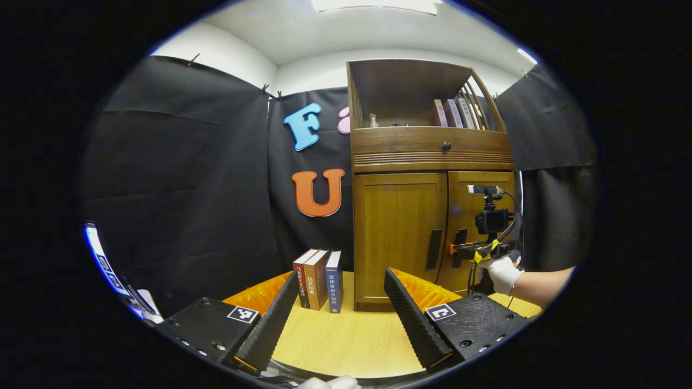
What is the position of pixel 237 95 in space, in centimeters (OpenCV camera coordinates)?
(-55.6, -60.3, 61.9)

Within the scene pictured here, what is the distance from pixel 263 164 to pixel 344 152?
446 mm

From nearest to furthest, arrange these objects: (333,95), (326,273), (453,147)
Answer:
(453,147) < (326,273) < (333,95)

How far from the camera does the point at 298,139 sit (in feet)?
3.07

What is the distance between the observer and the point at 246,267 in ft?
2.26

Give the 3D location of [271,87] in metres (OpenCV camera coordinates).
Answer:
(-0.592, -1.020, 1.056)

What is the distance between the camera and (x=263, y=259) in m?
0.79

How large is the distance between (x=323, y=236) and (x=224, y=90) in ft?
3.50

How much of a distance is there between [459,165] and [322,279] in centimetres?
61.9

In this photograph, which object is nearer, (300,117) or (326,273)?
(326,273)

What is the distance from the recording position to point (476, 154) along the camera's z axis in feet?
1.26

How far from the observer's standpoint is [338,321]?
0.49m

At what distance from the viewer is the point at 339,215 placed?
0.93 metres

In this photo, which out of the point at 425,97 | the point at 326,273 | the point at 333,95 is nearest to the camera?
the point at 326,273

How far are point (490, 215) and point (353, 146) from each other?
400mm

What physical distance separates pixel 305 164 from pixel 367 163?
57.8 centimetres

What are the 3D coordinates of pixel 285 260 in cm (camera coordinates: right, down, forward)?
(-37.5, 45.5, 99.3)

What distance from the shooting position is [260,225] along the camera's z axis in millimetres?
808

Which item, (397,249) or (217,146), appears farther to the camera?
(217,146)

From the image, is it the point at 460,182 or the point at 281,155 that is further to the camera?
the point at 281,155

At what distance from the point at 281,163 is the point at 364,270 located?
0.77 meters

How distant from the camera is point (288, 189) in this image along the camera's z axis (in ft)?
3.11

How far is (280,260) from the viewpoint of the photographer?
98.6 centimetres
